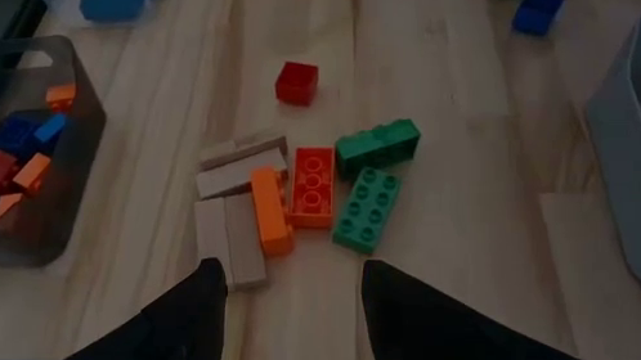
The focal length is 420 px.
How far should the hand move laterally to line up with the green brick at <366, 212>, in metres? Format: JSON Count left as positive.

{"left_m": -0.067}

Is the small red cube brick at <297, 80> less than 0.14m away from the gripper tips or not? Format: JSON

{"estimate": false}

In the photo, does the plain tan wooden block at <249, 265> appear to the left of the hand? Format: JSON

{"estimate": true}

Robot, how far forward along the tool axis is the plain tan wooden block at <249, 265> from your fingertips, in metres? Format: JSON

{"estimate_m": 0.180}

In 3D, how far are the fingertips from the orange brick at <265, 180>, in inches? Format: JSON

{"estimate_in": 8.6}

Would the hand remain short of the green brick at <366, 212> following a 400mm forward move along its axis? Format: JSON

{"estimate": false}

